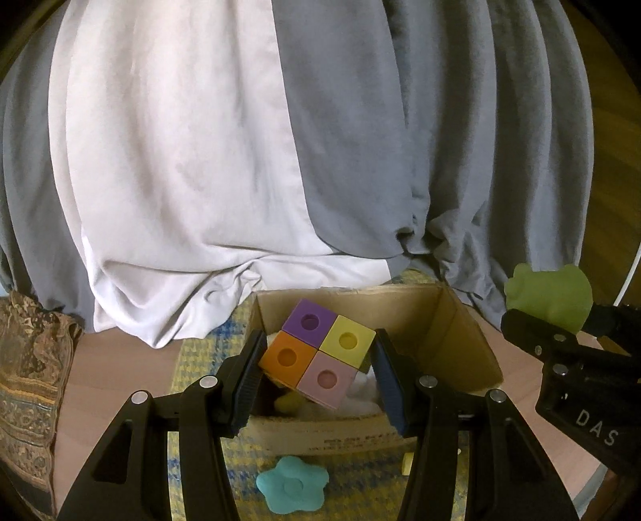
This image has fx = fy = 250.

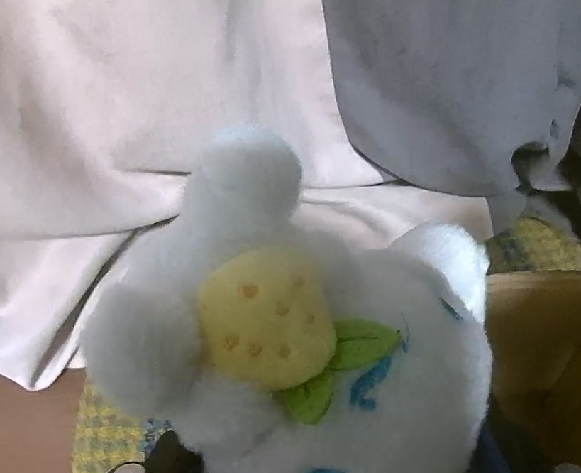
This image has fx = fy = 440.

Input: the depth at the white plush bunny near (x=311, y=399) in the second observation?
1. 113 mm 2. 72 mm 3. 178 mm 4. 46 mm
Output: 2
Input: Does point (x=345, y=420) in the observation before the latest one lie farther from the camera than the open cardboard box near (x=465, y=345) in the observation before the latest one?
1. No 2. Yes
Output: 1
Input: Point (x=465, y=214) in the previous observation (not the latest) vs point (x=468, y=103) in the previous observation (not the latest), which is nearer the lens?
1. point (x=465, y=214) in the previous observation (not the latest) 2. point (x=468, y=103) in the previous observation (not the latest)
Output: 2
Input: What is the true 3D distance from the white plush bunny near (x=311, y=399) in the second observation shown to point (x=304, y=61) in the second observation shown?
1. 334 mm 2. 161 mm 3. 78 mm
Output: 1
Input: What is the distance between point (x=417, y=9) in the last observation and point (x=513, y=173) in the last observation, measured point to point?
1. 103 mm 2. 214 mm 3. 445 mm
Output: 2
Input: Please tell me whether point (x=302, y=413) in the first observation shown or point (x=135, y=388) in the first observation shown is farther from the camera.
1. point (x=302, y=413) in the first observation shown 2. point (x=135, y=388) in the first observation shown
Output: 2
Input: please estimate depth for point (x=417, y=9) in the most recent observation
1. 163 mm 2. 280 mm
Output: 2
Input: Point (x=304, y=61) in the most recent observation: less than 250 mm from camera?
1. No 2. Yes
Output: 1
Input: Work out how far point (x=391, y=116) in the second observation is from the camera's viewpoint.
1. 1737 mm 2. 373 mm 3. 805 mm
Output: 2
